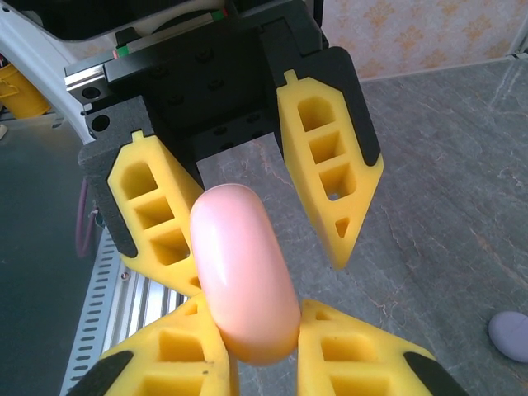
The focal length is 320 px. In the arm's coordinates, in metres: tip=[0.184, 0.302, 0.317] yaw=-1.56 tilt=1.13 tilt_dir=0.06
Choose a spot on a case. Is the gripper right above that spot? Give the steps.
Case: pixel (243, 272)
Where the gripper would land: (268, 316)
Offset right in the image ~ -0.003 m
Offset up in the image ~ 0.001 m
Image right, in the arm's axes = (cos(yaw), sin(yaw)) = (cos(-1.56), sin(-1.56)) = (0.011, -1.000)
Image up, in the arm's axes = (-sin(yaw), cos(yaw)) = (1.000, 0.011)
Move = offset right * image right + offset up * image up = -0.003 * (0.011, -1.000) + 0.001 * (1.000, 0.011) = (0.001, 0.003) m
Goal = tip + move = (0.184, 0.302) + (0.001, 0.003) = (0.185, 0.305) m
Distance to move = sqrt(0.001**2 + 0.003**2) = 0.003 m
Lined up (within 0.02 m)? 0.003 < 0.02, so yes
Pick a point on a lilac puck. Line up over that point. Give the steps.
Lilac puck: pixel (511, 334)
Where the gripper would land: (268, 316)
Offset right in the image ~ 0.226 m
Offset up in the image ~ 0.064 m, after correcting for the viewing angle (in raw pixels, the point is below the landing spot)
Image right, in the arm's axes = (cos(yaw), sin(yaw)) = (cos(-1.56), sin(-1.56)) = (0.011, -1.000)
Image up, in the arm's axes = (-sin(yaw), cos(yaw)) = (1.000, 0.011)
Move = offset right * image right + offset up * image up = 0.226 * (0.011, -1.000) + 0.064 * (1.000, 0.011) = (0.066, -0.225) m
Goal = tip + move = (0.184, 0.302) + (0.066, -0.225) = (0.250, 0.077) m
Distance to move = sqrt(0.066**2 + (-0.225)**2) = 0.234 m
Lined up before the move (within 0.02 m)? 0.234 >= 0.02, so no
